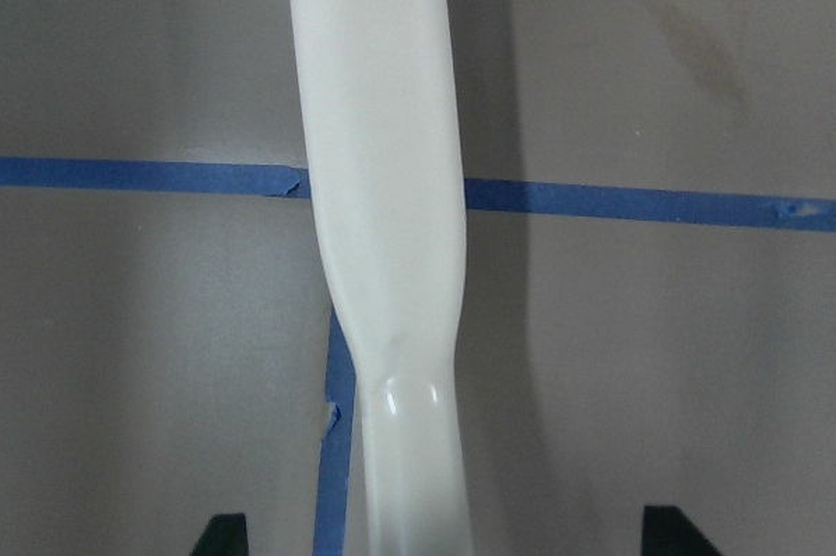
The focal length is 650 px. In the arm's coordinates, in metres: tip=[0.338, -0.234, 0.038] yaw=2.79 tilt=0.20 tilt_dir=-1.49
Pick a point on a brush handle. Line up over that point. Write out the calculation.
Brush handle: at (368, 11)
Where the gripper would land: (440, 513)
Offset right in the image: about -0.012 m
Offset up in the image: about 0.126 m
Image right, in the arm's axes = (cos(yaw), sin(yaw)) = (cos(2.79), sin(2.79)) = (-0.939, 0.344)
Image up, in the arm's axes = (-sin(yaw), cos(yaw)) = (-0.344, -0.939)
Move = offset right * image right + offset up * image up = -0.012 * (-0.939, 0.344) + 0.126 * (-0.344, -0.939) = (-0.032, -0.122) m
Target = tip + move = (0.338, -0.234) + (-0.032, -0.122) = (0.306, -0.356) m
Distance to move = sqrt((-0.032)^2 + (-0.122)^2) = 0.126 m
Lined up already (within 0.02 m)? 0.126 >= 0.02, so no
